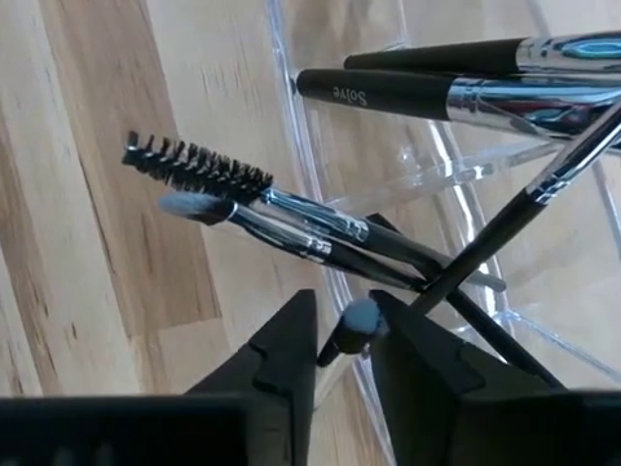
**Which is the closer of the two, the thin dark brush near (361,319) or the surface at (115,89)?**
the thin dark brush near (361,319)

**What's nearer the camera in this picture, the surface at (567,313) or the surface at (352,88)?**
the surface at (352,88)

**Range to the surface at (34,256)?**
18.0 cm

